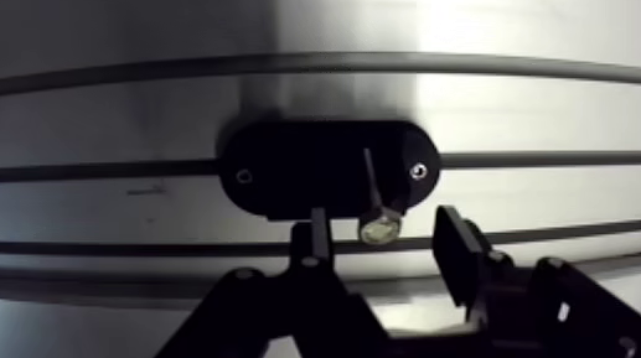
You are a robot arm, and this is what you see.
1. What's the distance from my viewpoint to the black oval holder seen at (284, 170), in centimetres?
21.4
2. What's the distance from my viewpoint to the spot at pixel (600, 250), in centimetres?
27.1
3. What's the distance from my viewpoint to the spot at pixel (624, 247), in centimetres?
27.2
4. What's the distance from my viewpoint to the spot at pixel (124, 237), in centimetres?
24.2
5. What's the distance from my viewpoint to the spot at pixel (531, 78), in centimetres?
21.4
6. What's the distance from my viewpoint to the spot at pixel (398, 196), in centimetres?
20.8
